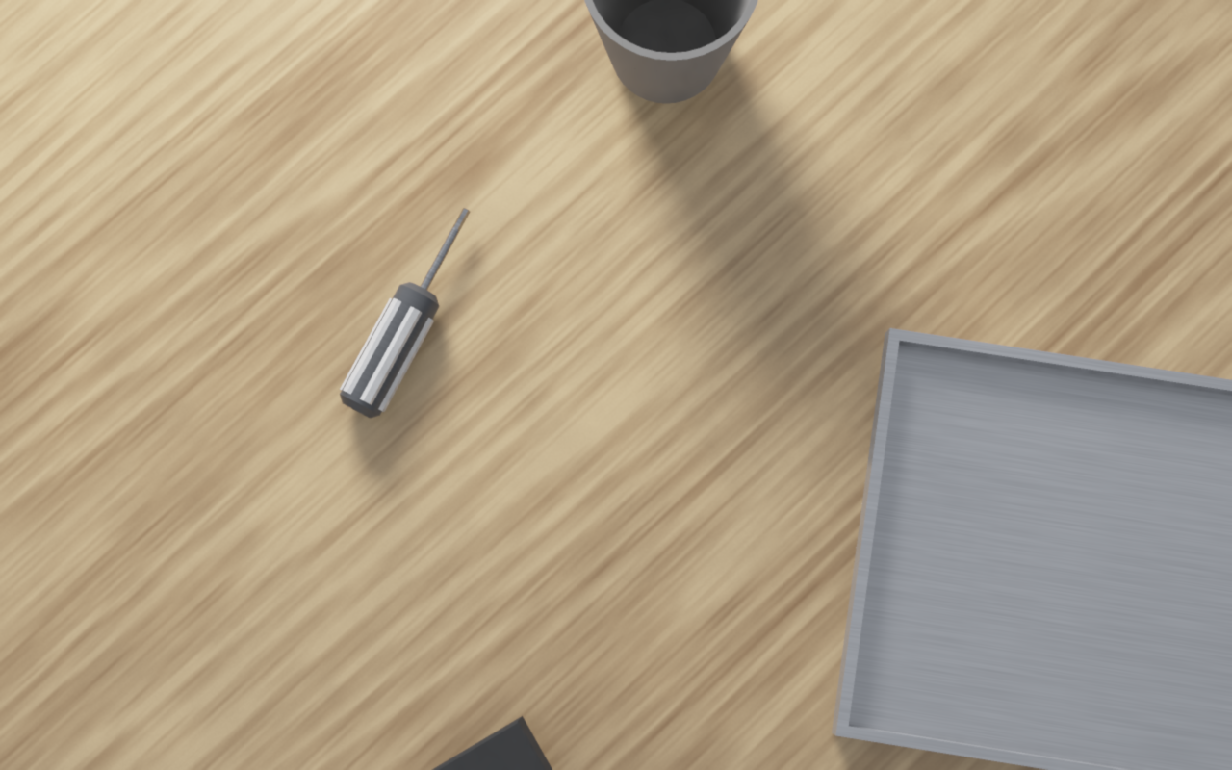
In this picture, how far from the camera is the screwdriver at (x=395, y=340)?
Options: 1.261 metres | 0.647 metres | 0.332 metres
0.647 metres
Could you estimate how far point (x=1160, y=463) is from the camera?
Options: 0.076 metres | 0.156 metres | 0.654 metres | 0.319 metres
0.654 metres
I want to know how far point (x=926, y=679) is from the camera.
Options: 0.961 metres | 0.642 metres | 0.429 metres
0.642 metres
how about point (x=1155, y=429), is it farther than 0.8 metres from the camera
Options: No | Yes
No
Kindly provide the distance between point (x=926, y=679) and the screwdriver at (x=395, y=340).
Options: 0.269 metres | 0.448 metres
0.269 metres
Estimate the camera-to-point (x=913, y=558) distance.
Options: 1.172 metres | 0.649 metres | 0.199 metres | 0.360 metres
0.649 metres
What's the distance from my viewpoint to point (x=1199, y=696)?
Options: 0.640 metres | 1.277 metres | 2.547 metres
0.640 metres
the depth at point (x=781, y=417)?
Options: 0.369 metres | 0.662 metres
0.662 metres
